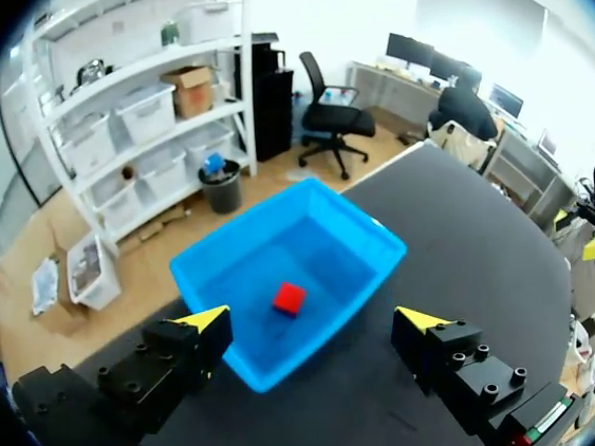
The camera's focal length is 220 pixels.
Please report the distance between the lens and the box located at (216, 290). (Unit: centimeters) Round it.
27 cm.
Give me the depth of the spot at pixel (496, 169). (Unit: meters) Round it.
1.80 m.
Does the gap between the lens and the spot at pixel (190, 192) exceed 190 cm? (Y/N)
N.
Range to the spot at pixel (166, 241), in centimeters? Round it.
121 cm.
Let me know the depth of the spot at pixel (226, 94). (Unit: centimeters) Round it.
116 cm.
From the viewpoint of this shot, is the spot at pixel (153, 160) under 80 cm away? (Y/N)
N.
